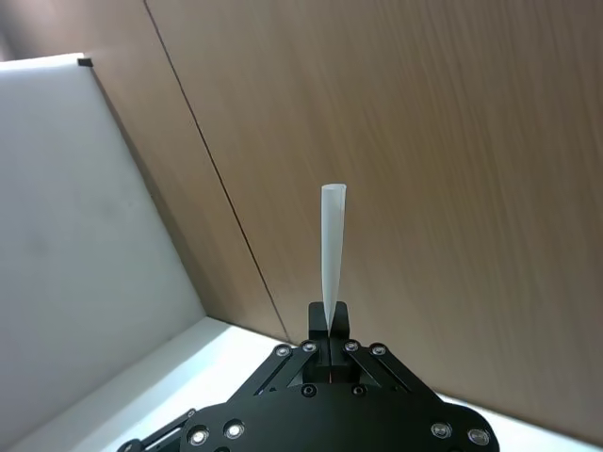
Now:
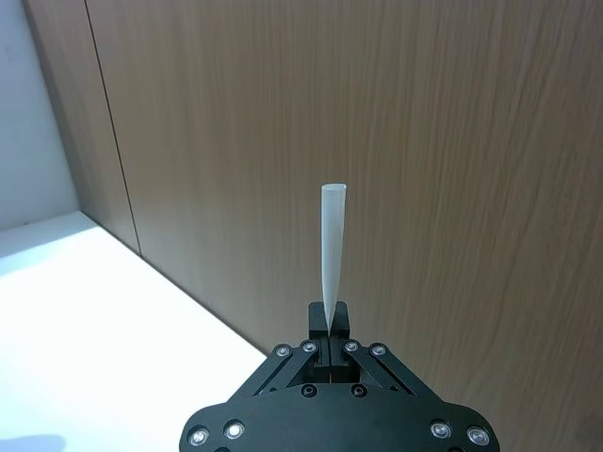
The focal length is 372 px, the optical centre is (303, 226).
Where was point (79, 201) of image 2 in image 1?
[204, 307]
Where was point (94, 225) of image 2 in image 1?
[227, 326]
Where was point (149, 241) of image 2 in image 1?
[298, 324]
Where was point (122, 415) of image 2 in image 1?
out of view
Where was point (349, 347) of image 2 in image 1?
on the gripper
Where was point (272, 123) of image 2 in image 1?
[460, 143]
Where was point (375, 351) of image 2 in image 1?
on the gripper
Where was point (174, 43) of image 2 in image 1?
[307, 112]
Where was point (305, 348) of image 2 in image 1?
on the gripper
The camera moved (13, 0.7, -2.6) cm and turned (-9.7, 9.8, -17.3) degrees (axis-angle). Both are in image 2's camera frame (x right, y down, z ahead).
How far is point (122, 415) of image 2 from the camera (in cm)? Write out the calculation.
In image 1: out of view, so can't triangulate
Depth by eye ≈ 40.8 cm
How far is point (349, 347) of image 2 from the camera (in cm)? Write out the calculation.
In image 1: it moves with the camera, so can't triangulate
Depth by eye ≈ 14.4 cm
